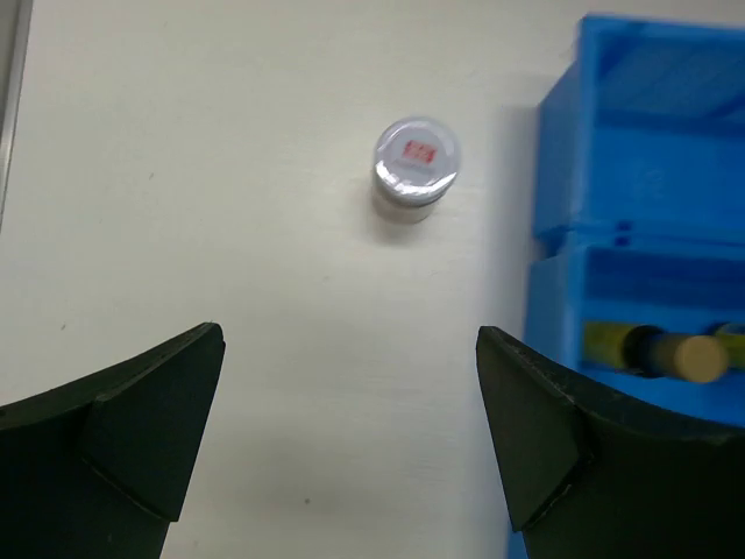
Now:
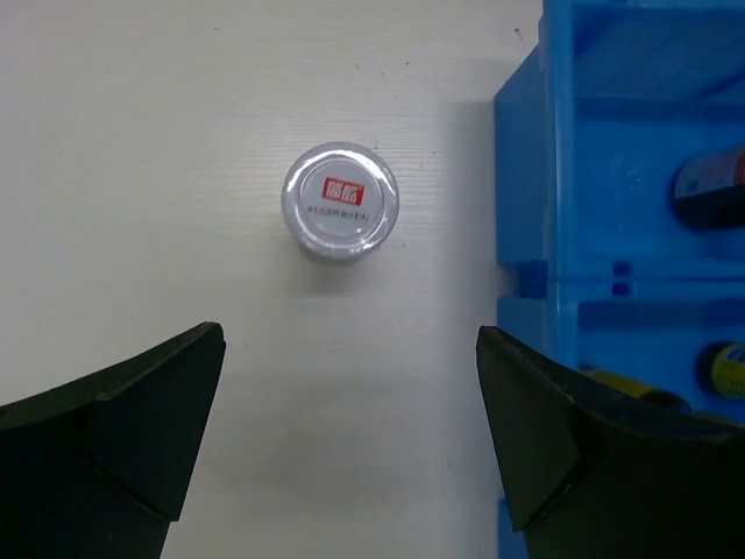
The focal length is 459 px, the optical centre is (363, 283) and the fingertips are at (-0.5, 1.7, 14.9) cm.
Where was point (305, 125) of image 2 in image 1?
[391, 112]
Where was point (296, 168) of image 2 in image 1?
[385, 134]
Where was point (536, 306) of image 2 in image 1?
[554, 261]
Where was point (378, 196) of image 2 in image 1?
[446, 157]
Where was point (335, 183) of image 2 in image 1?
[415, 145]
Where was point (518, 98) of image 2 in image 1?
[555, 102]
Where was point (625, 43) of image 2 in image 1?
[643, 64]
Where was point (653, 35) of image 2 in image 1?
[665, 59]
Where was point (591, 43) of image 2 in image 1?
[616, 63]
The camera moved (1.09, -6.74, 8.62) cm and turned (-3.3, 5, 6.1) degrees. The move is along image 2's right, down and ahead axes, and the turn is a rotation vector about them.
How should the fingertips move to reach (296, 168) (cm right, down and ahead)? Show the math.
Same point in image 1: (385, 134)
Lens distortion: small
Without the rotation = (385, 134) rotated by (3.3, -5, -6.1) degrees = (327, 105)
Parallax in y = 105 - 168 = -63 px
Pixels from centre = 105 - 283 = -178 px
Depth = (focal length · move down - pixels from centre · move ahead) / parallax = (459 · (-6.74) - (-178) · 8.62) / (-63) = (-3093.66 - (-1534.36)) / (-63) = -1559.3 / (-63) = 24.8 cm
Right of the camera = (x - centre x) · depth / focal length = (296 - 363) · 24.8 / 459 = -3.6 cm
Down from the camera = (y - centre y) · depth / focal length = (168 - 283) · 24.8 / 459 = -6.2 cm
Offset = (right, down, depth) - fingertips = (-3.6, -6.2, 24.8) - (-0.5, 1.7, 14.9) = (-3.1, -7.9, 9.9) cm
Between the fingers? no
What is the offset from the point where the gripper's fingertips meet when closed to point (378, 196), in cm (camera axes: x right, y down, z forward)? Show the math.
Same point in image 1: (446, 157)
Lens distortion: small
Without the rotation = (446, 157) rotated by (3.3, -5, -6.1) degrees = (391, 124)
Parallax in y = 124 - 196 = -72 px
Pixels from centre = 124 - 283 = -159 px
Depth = (focal length · move down - pixels from centre · move ahead) / parallax = (459 · (-6.74) - (-159) · 8.62) / (-72) = (-3093.66 - (-1370.58)) / (-72) = -1723.08 / (-72) = 23.9 cm
Right of the camera = (x - centre x) · depth / focal length = (378 - 363) · 23.9 / 459 = 0.8 cm
Down from the camera = (y - centre y) · depth / focal length = (196 - 283) · 23.9 / 459 = -4.5 cm
Offset = (right, down, depth) - fingertips = (0.8, -4.5, 23.9) - (-0.5, 1.7, 14.9) = (1.3, -6.2, 9.0) cm
Between the fingers? no
